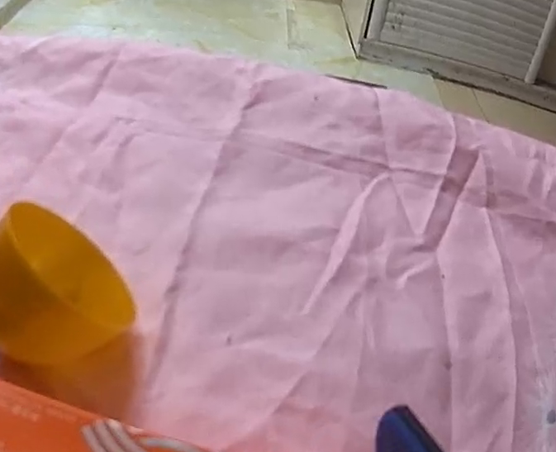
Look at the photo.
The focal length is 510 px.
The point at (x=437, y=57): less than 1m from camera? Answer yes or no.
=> No
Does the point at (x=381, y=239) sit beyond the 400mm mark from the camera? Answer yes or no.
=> No
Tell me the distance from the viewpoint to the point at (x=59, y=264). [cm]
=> 11.7
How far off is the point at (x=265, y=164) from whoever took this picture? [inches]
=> 7.3
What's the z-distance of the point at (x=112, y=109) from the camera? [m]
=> 0.196
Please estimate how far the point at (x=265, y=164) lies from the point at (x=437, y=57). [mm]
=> 1953
